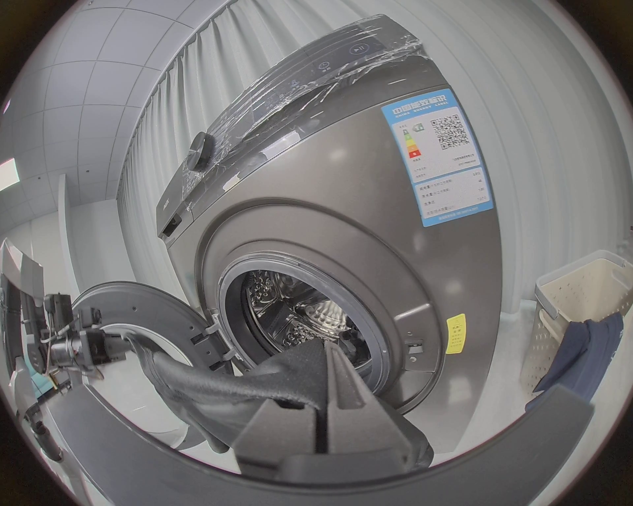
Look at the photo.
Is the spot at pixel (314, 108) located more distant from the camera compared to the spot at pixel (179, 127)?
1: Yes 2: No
2
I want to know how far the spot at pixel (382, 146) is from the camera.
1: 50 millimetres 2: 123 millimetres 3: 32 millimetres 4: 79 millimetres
2
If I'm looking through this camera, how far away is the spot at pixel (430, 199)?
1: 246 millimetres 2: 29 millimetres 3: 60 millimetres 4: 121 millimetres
4
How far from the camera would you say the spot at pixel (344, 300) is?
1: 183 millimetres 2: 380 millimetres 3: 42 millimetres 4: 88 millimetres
1
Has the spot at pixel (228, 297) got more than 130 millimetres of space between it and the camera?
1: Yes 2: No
1
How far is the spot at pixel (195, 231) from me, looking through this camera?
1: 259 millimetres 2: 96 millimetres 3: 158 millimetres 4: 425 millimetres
1
